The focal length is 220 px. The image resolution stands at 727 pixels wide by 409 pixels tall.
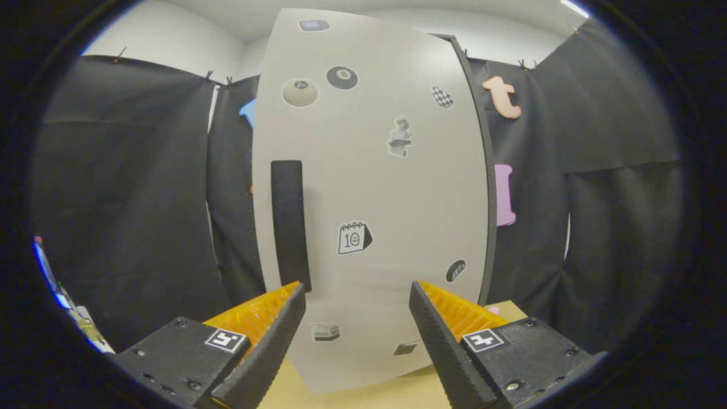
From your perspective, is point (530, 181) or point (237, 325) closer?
point (237, 325)

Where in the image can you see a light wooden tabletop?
(346, 408)

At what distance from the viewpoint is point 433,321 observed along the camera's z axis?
0.102m

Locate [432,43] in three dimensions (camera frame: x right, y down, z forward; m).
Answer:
(0.145, -0.366, 0.305)

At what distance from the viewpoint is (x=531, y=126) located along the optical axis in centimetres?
75.4

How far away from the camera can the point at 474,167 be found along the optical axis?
1.099 ft

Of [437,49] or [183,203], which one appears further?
[183,203]

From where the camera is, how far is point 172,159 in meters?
0.712

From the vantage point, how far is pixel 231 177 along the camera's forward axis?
3.018 feet

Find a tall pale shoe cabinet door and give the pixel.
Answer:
(380,182)

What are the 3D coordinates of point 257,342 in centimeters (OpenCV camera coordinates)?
(-4.9, 7.6, 7.4)

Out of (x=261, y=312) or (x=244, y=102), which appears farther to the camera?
(x=244, y=102)

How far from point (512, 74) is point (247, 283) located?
1.876m

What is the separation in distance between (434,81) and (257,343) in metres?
0.424

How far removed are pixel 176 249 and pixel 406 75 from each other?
44.09 inches

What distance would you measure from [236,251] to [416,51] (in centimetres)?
112.4

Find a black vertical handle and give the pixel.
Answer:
[289,220]

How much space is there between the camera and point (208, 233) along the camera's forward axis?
0.890 metres

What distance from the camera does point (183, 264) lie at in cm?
73.0

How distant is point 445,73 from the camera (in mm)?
313
